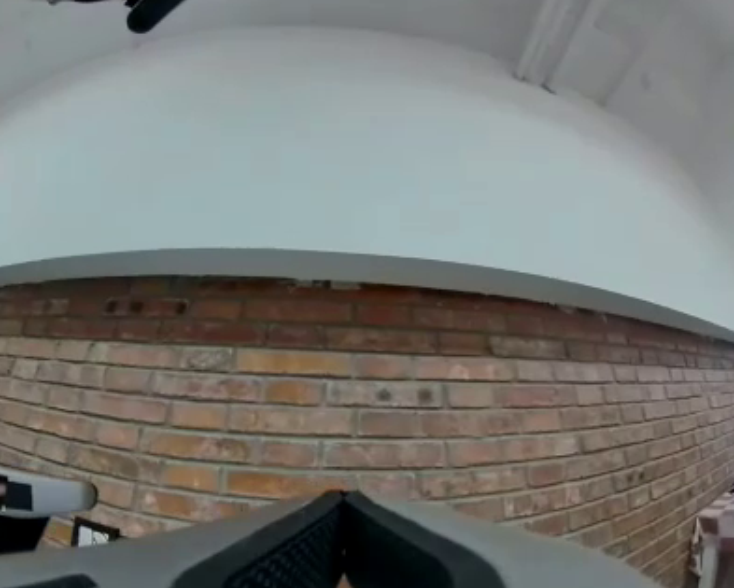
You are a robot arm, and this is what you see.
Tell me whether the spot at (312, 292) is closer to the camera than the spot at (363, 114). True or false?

True.

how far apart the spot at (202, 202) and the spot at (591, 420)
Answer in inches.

40.2 inches.

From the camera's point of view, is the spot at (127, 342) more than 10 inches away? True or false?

True.

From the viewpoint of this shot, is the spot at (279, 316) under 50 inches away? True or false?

True.

